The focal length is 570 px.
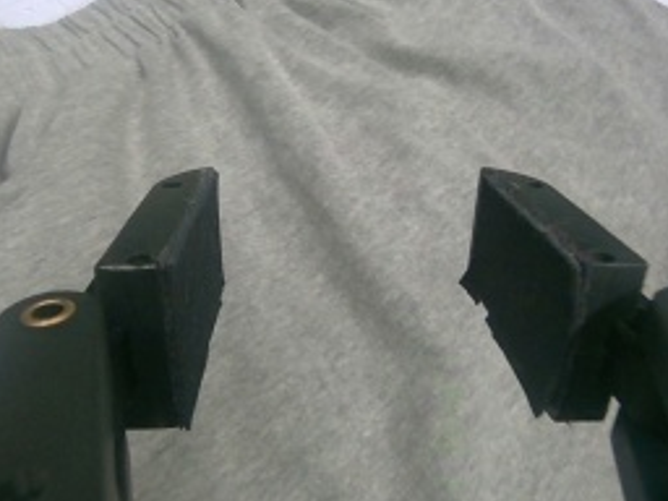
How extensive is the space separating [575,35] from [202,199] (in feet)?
0.980

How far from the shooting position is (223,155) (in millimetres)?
243

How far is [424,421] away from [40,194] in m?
0.170

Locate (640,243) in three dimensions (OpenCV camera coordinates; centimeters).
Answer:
(13.7, -0.3, 25.7)

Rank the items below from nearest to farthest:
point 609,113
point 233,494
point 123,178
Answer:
point 233,494, point 123,178, point 609,113

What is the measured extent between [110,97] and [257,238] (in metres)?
0.095

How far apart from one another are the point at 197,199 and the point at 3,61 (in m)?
0.206

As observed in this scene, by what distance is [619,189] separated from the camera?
272 millimetres

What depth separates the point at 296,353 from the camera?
20.6cm

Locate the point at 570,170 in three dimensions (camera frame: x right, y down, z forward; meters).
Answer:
(0.112, -0.038, 0.272)

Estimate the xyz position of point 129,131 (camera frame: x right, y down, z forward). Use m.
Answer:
(-0.088, -0.051, 0.241)

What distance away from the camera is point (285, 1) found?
0.299m

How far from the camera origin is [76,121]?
0.783 feet

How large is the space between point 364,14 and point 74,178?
0.173 metres

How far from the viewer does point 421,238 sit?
0.786 ft

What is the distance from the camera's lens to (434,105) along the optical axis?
0.914 feet

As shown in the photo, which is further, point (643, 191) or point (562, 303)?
point (643, 191)

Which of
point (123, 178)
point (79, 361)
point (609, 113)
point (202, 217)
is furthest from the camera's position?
point (609, 113)

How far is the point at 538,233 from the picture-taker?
89 mm

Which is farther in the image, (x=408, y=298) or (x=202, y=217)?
(x=408, y=298)

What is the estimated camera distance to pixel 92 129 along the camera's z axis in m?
0.238

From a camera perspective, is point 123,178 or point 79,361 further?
point 123,178

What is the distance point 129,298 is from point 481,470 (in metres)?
0.160
